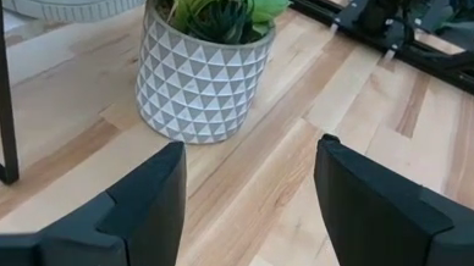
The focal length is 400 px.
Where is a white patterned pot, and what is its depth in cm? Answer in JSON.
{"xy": [198, 76], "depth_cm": 36.8}
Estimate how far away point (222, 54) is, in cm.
35.4
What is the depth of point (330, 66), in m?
0.626
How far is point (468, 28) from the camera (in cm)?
282.9
